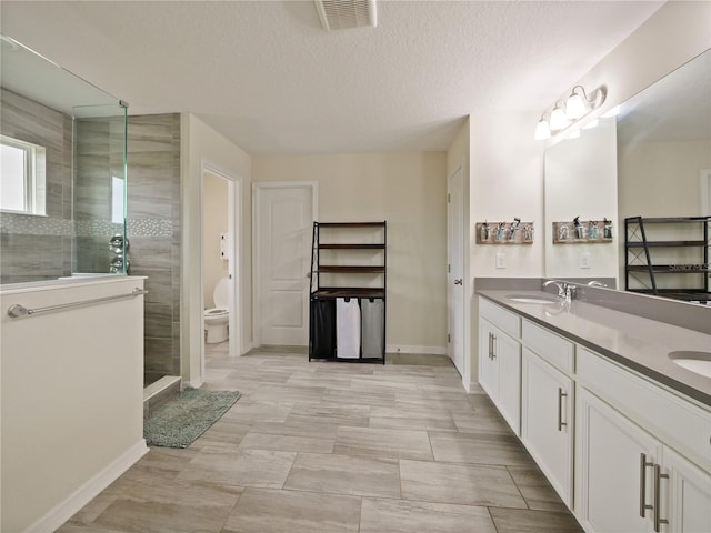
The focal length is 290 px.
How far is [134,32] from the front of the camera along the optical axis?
1.64 metres

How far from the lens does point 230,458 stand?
68.1 inches

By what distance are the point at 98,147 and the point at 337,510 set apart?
259 centimetres

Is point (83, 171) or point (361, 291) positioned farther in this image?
point (361, 291)

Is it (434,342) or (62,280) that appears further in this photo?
(434,342)

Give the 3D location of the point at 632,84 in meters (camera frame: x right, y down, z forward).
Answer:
(1.58, -1.03, 1.67)

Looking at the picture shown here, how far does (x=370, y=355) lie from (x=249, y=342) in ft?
5.07

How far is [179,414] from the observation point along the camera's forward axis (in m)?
2.21

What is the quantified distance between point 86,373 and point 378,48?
7.72ft

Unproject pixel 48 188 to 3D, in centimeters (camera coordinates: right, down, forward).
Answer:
(-181, -46, 173)

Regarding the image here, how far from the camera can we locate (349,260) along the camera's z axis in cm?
373

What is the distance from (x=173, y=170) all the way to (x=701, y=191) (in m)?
3.44

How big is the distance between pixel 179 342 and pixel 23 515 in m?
1.52

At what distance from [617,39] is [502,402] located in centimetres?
230

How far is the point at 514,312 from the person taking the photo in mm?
1789

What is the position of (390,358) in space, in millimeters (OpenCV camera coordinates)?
(412, 1079, 3457)

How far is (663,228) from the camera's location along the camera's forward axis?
146cm

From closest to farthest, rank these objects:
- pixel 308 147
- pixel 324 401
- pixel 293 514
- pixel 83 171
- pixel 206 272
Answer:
1. pixel 293 514
2. pixel 83 171
3. pixel 324 401
4. pixel 308 147
5. pixel 206 272

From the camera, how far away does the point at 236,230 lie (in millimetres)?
3482

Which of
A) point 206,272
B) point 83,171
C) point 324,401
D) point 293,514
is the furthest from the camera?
point 206,272

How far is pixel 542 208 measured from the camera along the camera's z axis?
8.24 feet

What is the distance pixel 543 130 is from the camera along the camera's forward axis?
2.30 m
